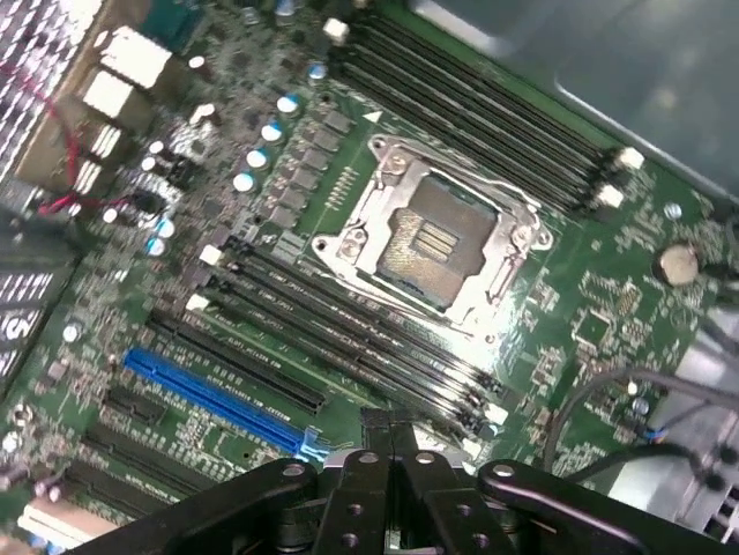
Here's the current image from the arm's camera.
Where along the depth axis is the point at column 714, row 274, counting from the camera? roughly 0.227 meters
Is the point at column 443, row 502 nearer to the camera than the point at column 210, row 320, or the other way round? the point at column 443, row 502
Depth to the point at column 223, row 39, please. roughly 0.213 meters
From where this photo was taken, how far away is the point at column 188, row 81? roughly 0.210 meters
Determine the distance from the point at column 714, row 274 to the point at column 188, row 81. roughly 0.274 meters
